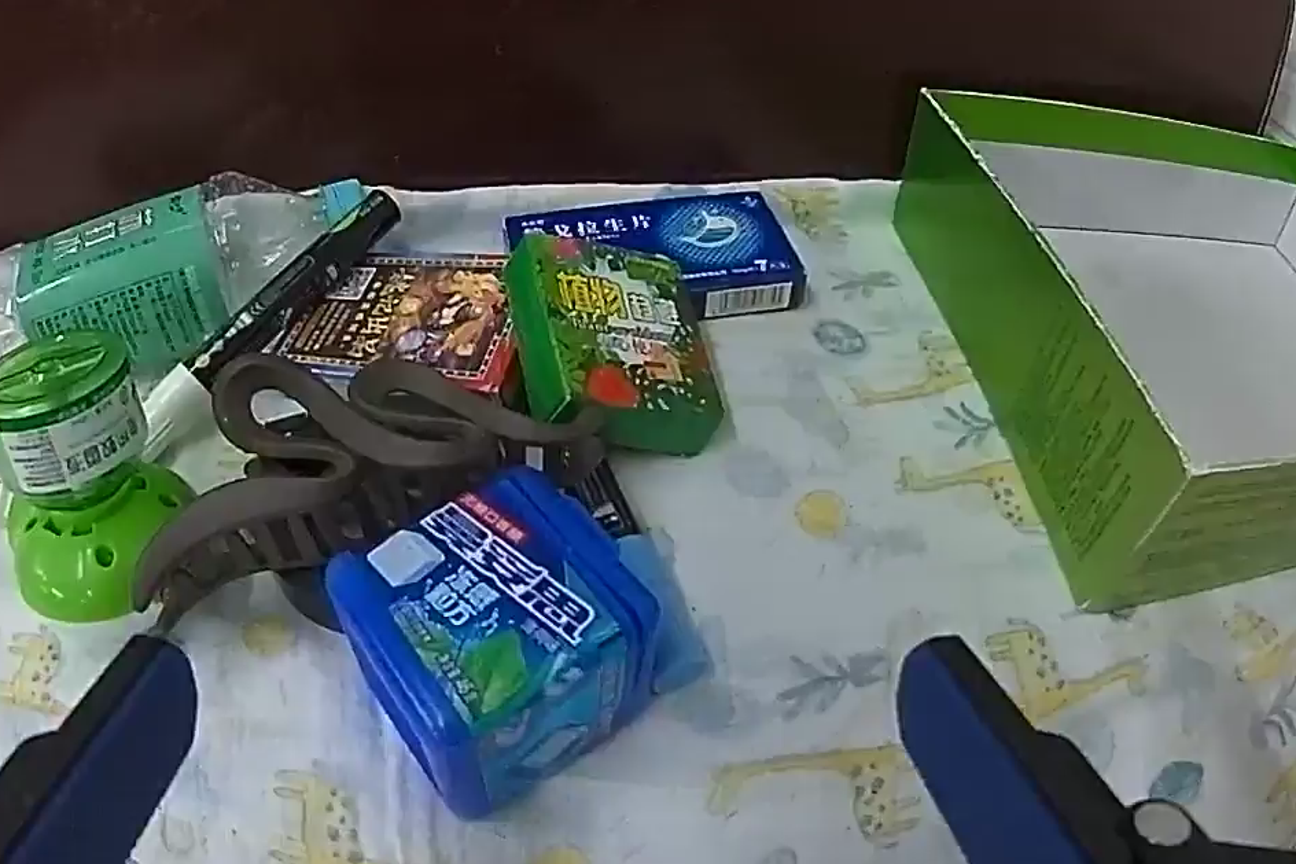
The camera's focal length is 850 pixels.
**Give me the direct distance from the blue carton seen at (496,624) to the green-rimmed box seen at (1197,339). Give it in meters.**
Looks like 0.329 meters.

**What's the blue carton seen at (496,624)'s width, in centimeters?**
About 5.7 centimeters across.

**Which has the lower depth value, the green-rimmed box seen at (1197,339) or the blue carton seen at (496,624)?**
The blue carton, it seems.

